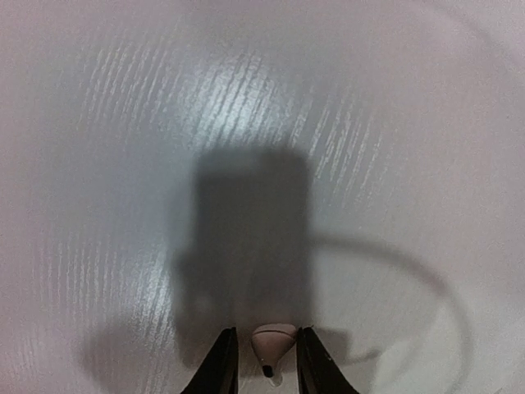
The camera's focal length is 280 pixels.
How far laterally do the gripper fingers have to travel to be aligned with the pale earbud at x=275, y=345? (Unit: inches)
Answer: 0.1 in right
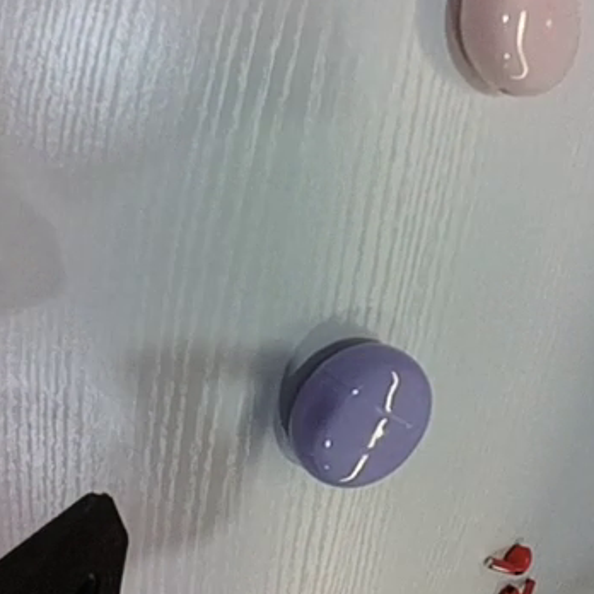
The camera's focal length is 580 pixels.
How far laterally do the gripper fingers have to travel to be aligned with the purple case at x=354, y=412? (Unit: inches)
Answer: 0.1 in left
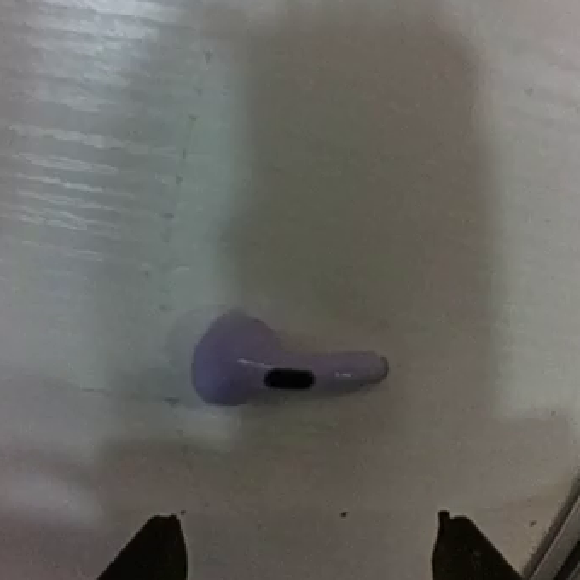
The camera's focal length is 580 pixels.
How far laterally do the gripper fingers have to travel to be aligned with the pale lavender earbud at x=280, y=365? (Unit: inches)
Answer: 0.2 in left
